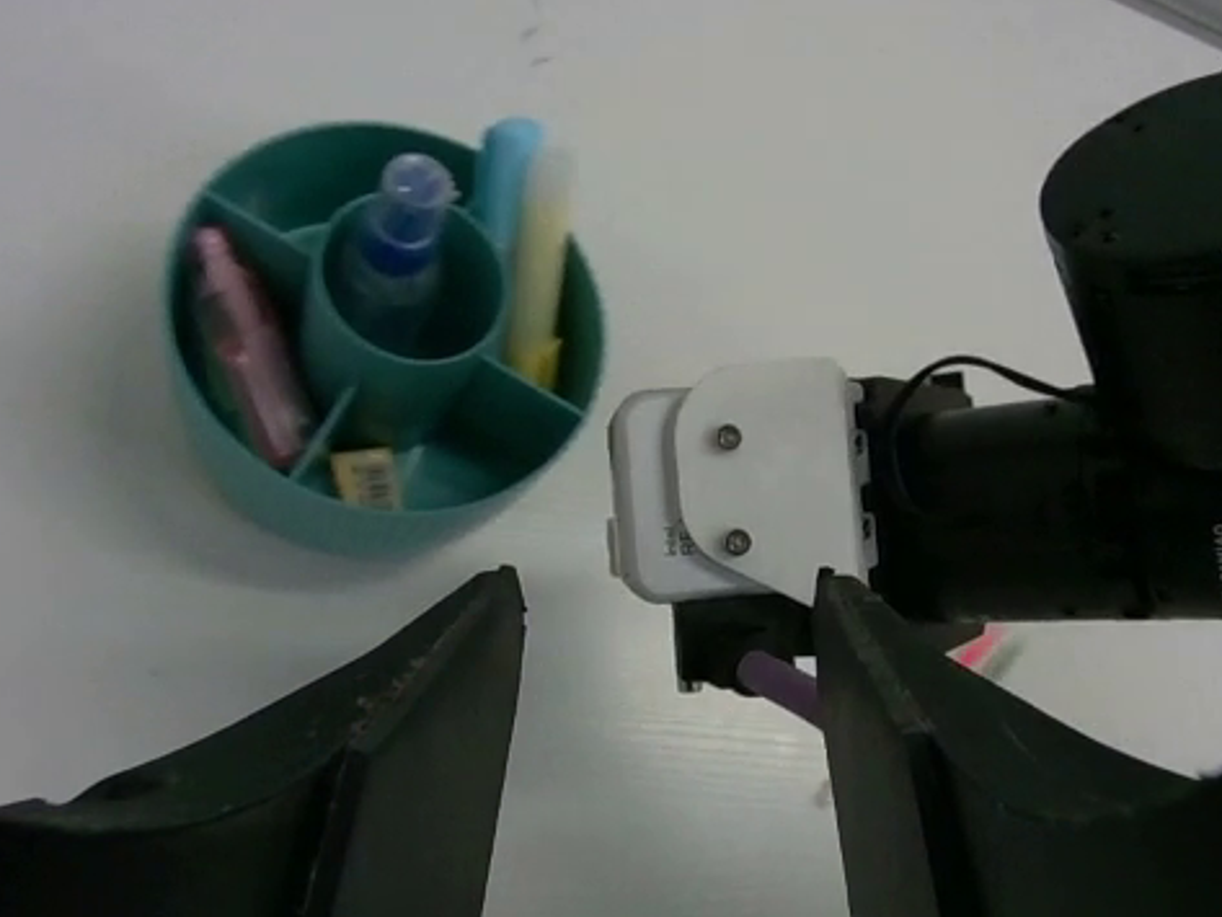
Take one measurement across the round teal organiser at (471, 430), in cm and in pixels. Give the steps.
True size ~ 15.4 cm
Edge pixels: (211, 181), (519, 490)
Size in pixels = sqrt((519 - 211)**2 + (490 - 181)**2) = 436 px
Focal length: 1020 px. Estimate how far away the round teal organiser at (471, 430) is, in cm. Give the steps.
Depth = focal length * true size / size in pixels = 1020 * 15.4 / 436 = 36.0 cm
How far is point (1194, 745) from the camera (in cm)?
55.9
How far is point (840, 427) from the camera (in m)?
0.19
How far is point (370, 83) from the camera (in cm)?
47.2
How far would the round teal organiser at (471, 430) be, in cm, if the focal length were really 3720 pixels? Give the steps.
Depth = focal length * true size / size in pixels = 3720 * 15.4 / 436 = 131.4 cm
